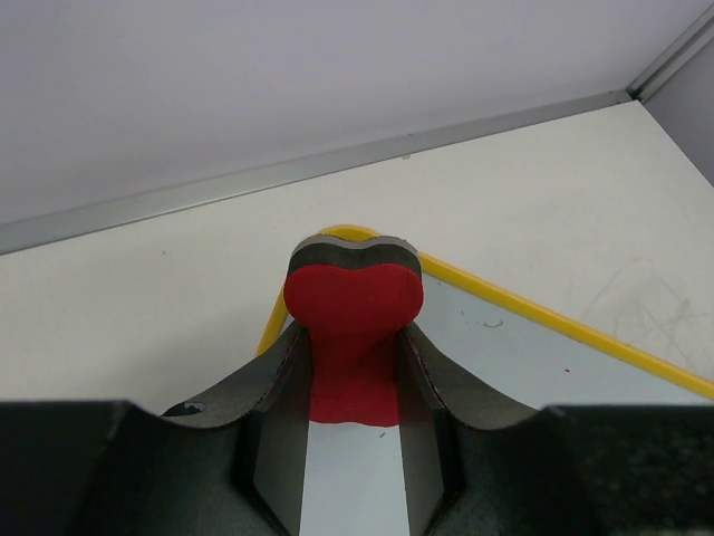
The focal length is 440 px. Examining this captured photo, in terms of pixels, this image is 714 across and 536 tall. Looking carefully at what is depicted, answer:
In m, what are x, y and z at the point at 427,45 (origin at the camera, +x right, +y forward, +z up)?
(0.054, 0.343, 0.181)

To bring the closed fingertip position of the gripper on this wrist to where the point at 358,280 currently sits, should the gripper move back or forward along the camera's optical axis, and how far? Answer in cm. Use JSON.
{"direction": "back", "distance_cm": 3.0}

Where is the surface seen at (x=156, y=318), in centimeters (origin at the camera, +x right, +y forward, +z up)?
(-13.7, 29.3, -2.9)

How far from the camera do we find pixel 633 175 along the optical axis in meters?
0.54

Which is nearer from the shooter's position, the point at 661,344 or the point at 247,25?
the point at 247,25

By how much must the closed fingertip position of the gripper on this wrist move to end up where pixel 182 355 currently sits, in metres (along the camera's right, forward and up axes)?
(-0.115, 0.137, -0.036)

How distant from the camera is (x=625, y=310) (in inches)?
17.10

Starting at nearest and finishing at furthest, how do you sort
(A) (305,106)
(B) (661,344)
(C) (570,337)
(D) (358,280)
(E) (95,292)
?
(D) (358,280) → (C) (570,337) → (E) (95,292) → (A) (305,106) → (B) (661,344)

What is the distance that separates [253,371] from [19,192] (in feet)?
0.88

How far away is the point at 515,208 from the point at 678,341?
0.21 m

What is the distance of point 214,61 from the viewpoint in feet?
0.85

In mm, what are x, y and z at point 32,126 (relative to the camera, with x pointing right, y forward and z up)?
(-179, 237, 81)

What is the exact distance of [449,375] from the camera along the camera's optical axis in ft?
0.31

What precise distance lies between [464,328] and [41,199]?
288 millimetres

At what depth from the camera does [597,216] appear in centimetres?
48.3

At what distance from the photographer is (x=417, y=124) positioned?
44.4cm

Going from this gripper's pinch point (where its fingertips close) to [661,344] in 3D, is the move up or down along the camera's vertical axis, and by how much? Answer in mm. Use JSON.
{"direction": "down", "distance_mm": 52}

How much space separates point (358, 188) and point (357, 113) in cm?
6.5

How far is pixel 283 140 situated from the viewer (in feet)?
1.18

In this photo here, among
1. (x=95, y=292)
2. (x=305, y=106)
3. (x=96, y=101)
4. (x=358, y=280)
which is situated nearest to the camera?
(x=358, y=280)

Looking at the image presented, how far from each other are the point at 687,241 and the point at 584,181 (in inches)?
5.63

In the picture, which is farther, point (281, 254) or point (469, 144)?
point (469, 144)

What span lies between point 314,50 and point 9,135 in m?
0.18

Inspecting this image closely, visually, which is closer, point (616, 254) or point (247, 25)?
point (247, 25)

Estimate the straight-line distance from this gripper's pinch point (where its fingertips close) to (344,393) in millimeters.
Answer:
23

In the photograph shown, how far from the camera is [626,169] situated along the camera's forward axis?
53.7cm

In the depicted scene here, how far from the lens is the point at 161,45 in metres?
0.23
